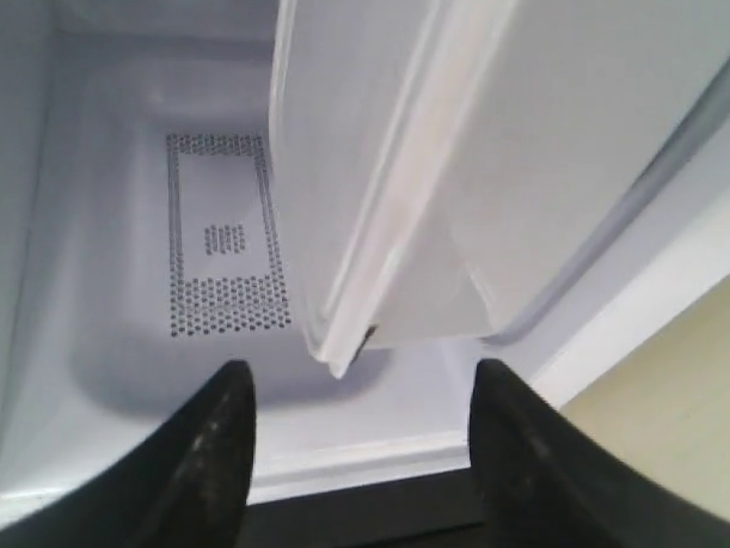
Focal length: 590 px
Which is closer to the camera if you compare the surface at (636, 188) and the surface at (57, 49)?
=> the surface at (636, 188)
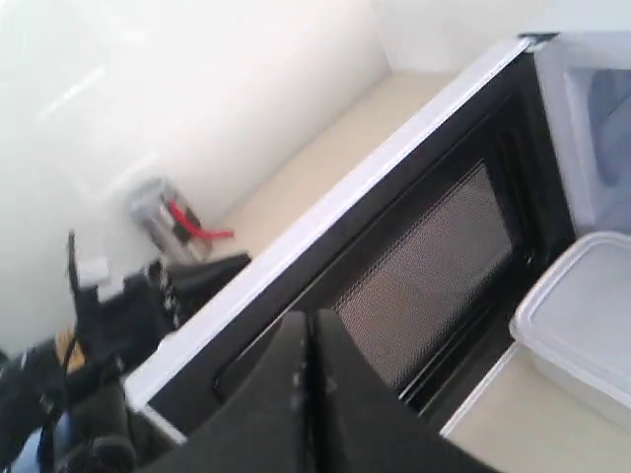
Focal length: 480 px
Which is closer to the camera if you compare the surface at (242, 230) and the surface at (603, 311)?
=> the surface at (603, 311)
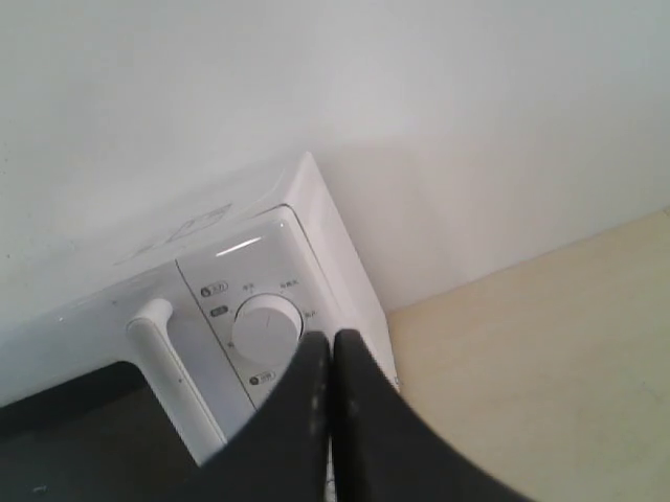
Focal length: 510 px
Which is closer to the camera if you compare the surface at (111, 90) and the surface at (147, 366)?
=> the surface at (147, 366)
